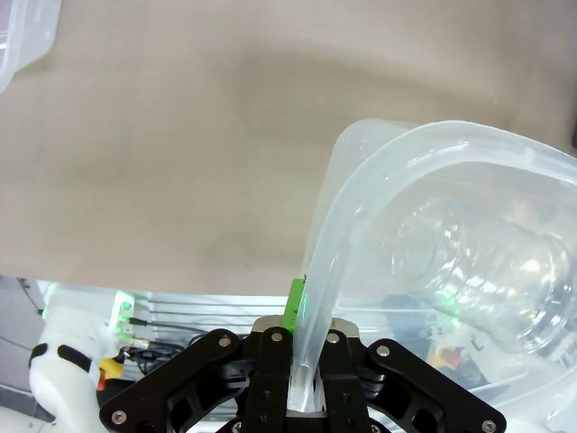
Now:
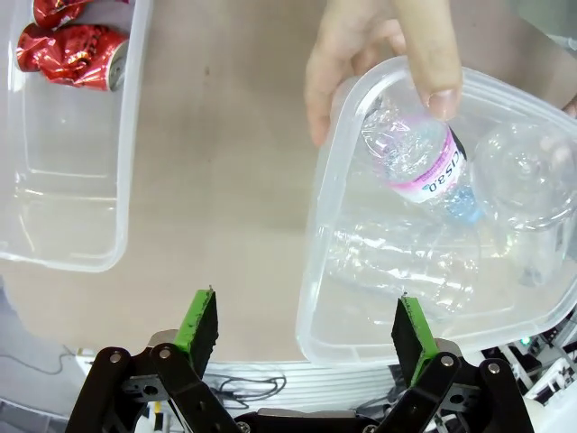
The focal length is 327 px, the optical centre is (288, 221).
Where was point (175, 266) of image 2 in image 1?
[101, 140]
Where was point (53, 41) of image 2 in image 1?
out of view
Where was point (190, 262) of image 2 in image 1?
[119, 132]
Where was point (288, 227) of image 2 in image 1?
[244, 77]
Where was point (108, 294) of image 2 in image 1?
[30, 191]
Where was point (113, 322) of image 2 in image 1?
[38, 233]
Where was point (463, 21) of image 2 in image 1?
out of view
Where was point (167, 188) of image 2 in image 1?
[94, 31]
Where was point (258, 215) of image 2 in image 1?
[203, 58]
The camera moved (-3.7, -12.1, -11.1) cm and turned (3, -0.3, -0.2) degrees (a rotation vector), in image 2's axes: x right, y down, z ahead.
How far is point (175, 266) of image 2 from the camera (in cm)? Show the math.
In image 1: (101, 140)
Lens distortion: too large to triangulate
Estimated depth: about 39.0 cm
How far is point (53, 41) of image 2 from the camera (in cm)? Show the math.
In image 1: out of view, so can't triangulate
Estimated depth: about 20.6 cm
